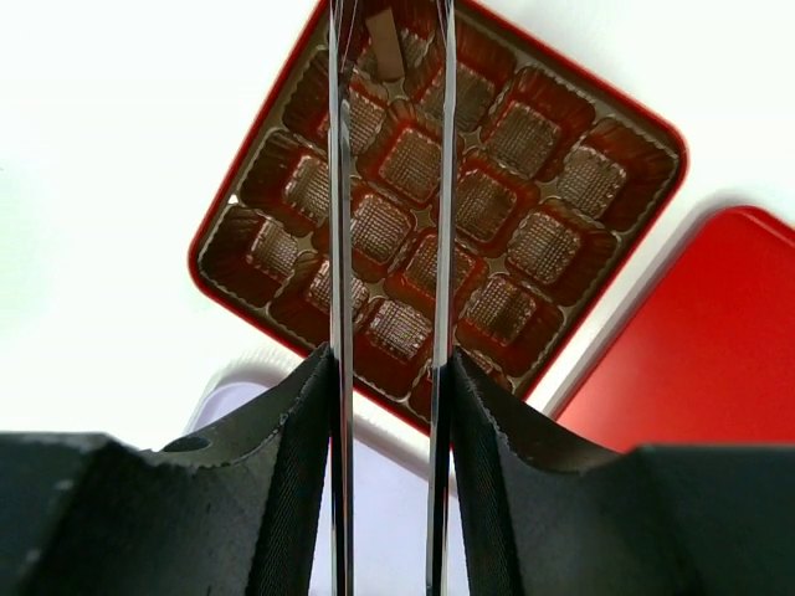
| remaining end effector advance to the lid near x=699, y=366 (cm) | 6.7 |
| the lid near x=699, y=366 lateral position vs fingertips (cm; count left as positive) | -17.6 |
